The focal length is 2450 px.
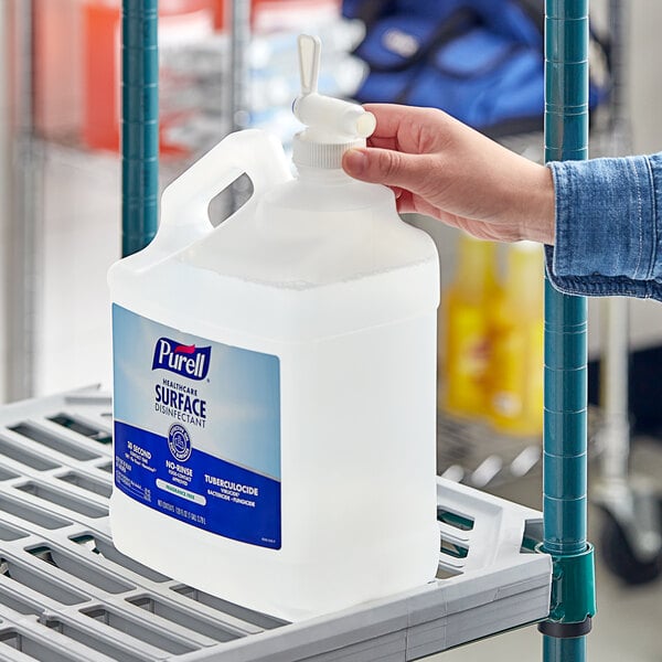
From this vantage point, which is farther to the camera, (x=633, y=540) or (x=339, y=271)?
(x=633, y=540)

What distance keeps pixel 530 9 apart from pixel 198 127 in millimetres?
496

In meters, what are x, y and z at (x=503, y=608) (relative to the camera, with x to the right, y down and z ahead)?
(0.10, 0.15, 1.35)

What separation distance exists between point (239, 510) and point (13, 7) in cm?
225

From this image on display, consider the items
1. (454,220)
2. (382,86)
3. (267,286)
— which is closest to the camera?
(267,286)

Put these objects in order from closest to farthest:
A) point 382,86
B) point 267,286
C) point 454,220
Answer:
point 267,286 < point 454,220 < point 382,86

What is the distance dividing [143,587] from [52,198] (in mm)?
2288

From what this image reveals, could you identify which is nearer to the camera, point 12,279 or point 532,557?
point 532,557

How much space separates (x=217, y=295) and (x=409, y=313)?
0.11 meters

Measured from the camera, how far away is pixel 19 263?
359cm

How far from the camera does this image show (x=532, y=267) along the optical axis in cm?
382

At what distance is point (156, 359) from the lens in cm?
134

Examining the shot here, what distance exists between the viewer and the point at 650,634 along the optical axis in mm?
3682

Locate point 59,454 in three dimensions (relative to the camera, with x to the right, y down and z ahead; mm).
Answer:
(-193, 87, 1741)

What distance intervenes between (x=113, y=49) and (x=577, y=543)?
1989 millimetres

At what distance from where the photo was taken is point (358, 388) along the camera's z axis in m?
1.28

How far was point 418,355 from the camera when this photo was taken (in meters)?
1.32

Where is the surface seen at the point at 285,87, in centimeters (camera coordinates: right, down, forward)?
(-6, -34, 340)

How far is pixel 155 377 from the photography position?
1.34 metres

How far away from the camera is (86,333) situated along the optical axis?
3714mm

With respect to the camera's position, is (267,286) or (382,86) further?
(382,86)

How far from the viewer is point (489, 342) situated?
3820mm

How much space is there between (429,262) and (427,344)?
0.05 m
